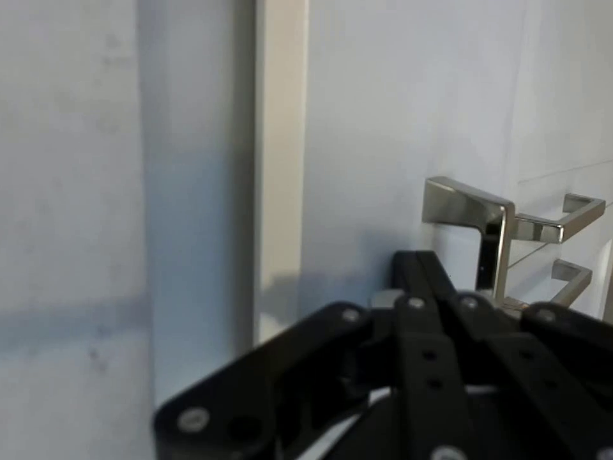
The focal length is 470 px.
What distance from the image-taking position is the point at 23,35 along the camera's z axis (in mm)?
72

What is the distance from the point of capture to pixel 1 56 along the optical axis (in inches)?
2.77

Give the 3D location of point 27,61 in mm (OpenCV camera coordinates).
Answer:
(-42, -26, 73)

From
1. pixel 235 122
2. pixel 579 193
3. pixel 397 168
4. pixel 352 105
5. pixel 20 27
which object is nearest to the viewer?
pixel 20 27

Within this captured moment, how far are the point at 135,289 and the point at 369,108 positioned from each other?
0.314 feet

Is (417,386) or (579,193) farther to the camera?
(579,193)

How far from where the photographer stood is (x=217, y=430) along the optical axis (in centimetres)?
8.4

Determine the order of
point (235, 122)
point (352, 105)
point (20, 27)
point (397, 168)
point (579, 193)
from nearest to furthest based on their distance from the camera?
1. point (20, 27)
2. point (235, 122)
3. point (352, 105)
4. point (397, 168)
5. point (579, 193)

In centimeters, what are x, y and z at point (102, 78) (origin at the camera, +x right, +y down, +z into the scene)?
(-3.5, -2.6, 8.2)

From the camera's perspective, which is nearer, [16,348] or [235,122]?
[16,348]

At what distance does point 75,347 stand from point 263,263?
0.054m

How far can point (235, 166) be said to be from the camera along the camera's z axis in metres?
0.128

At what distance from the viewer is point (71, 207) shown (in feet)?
0.269

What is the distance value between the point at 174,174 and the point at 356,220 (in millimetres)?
65

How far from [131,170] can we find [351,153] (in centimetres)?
7.8

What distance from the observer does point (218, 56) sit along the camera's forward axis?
0.116 meters

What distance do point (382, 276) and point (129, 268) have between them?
102 mm

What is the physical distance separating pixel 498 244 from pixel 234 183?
103 millimetres

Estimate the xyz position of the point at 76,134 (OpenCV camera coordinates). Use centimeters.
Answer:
(-3.8, -1.6, 8.0)

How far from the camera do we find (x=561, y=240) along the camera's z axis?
11.69 inches

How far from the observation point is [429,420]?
7.6cm

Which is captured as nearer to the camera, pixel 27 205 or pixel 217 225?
pixel 27 205

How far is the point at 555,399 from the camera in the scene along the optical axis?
0.082 metres
